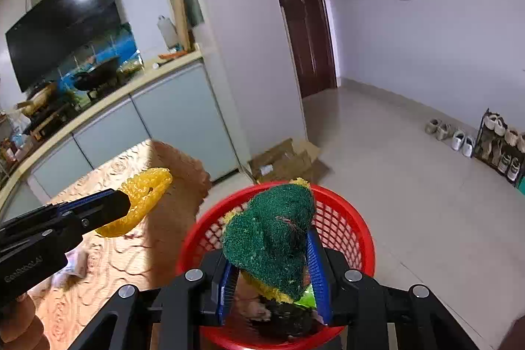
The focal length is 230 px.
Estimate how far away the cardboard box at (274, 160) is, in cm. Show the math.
True size ≈ 31.7 cm
Edges: (250, 160), (317, 160)
Size in pixels = 317 - 250 = 67 px
Depth = focal length * true size / size in pixels = 230 * 31.7 / 67 = 108.8 cm
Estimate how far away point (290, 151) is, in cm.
109.9
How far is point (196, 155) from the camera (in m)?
1.20
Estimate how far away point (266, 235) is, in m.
0.09
